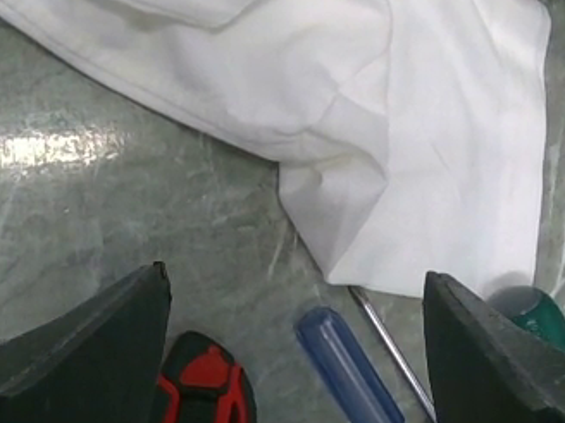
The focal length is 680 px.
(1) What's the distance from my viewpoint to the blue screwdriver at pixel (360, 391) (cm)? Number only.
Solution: 26.5
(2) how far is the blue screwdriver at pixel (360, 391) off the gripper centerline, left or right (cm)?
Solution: 2.1 to the right
